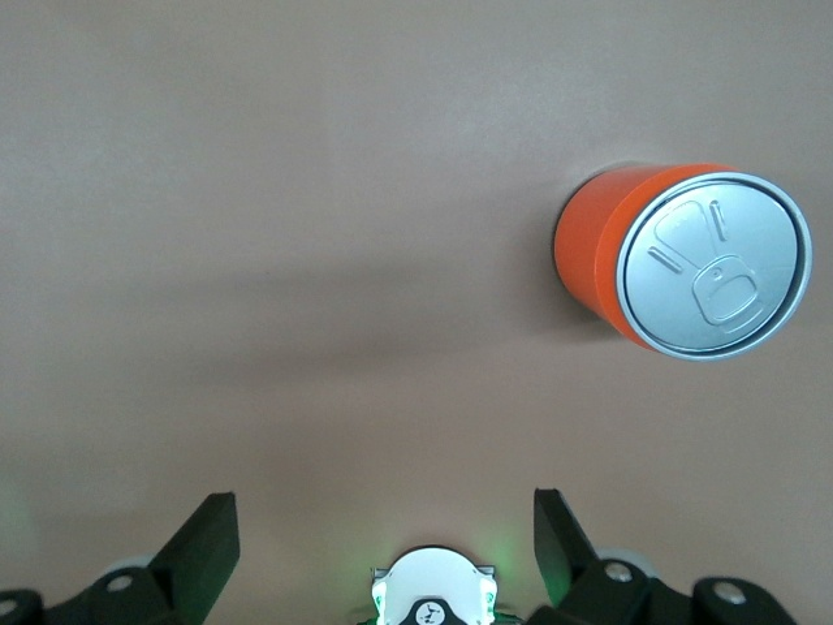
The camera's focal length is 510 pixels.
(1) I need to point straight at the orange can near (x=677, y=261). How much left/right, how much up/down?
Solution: Right by 230 millimetres, then up by 74 millimetres.
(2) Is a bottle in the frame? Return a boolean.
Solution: False
